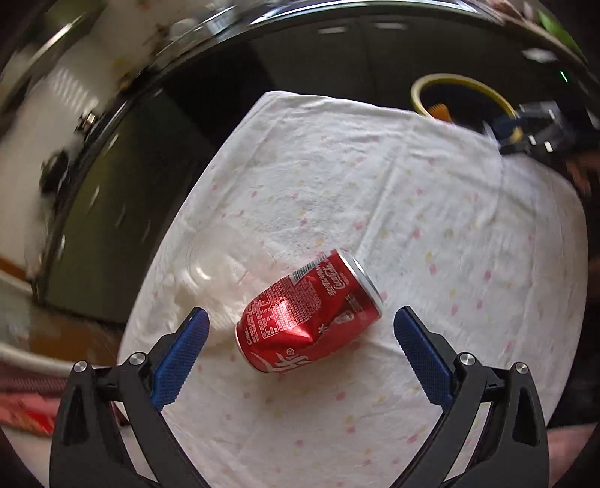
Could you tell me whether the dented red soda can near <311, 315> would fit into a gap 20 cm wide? yes
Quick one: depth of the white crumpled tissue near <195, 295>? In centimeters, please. roughly 22.0 cm
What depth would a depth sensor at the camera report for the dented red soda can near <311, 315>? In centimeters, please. roughly 15.6 cm
